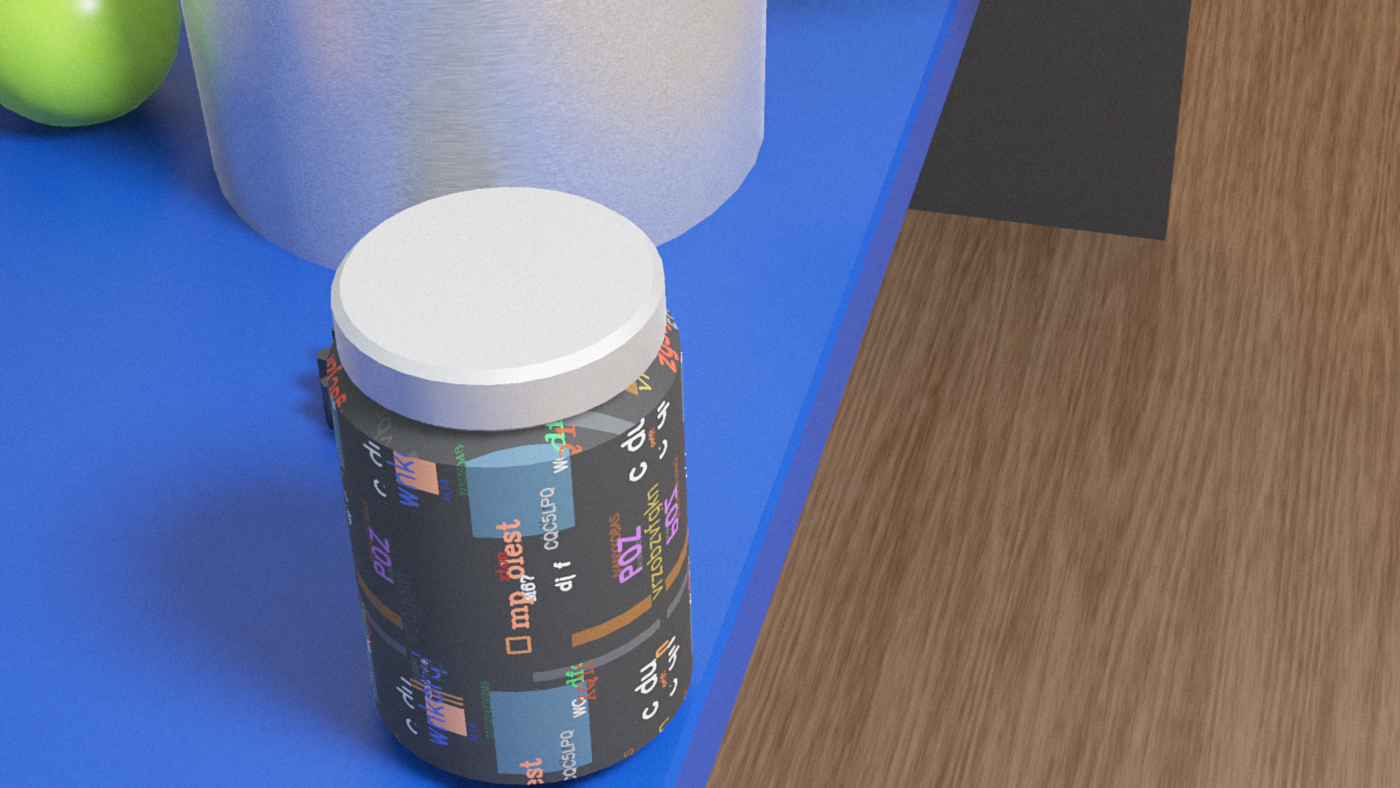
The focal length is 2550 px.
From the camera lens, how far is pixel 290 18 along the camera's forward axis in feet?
2.157

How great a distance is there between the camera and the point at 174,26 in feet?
2.487

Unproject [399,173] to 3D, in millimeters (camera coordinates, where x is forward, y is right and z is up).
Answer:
(678, -80, 59)

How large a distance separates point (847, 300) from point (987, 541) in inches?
50.06

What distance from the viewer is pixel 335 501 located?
2.068 feet

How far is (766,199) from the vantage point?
2.397 feet

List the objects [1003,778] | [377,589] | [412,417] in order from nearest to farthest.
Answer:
[412,417], [377,589], [1003,778]

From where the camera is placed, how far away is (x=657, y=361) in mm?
511

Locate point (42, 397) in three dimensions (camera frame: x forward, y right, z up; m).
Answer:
(0.666, -0.172, -0.001)

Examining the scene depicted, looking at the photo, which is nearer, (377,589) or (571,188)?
(377,589)

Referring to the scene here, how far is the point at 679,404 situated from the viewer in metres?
0.519

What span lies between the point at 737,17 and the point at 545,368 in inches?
9.42

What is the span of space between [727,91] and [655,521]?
21.8cm

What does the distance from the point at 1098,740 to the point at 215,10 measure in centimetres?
122.2

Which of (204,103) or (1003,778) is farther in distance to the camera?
(1003,778)

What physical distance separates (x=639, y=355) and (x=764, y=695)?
1343mm

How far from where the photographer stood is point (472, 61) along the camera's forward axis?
654 millimetres

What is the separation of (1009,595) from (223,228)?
4.076 feet

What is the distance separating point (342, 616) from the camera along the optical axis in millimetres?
597

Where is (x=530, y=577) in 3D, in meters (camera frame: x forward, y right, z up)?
(0.509, -0.034, -0.037)

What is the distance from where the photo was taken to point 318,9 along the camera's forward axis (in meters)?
0.651

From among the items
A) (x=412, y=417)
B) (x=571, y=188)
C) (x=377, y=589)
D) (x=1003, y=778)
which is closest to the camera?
(x=412, y=417)

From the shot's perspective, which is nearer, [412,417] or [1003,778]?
[412,417]
